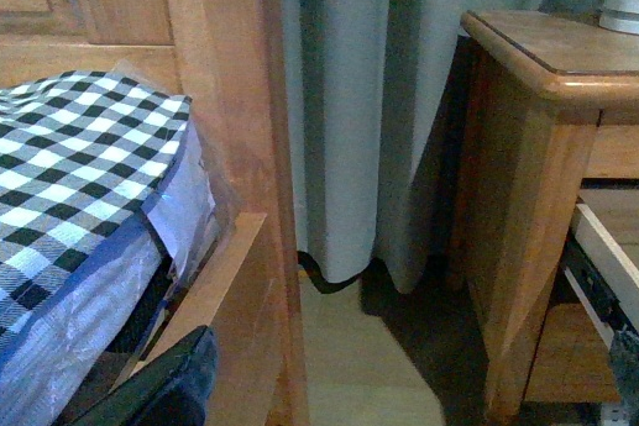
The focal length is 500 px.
How far are the fingers' ends from the checked cover at column 58, row 174?
9 inches
how far ahead along the gripper direction is the nightstand at column 553, row 126
12 inches
You're trying to reach the nightstand at column 553, row 126. Move left or right?
right
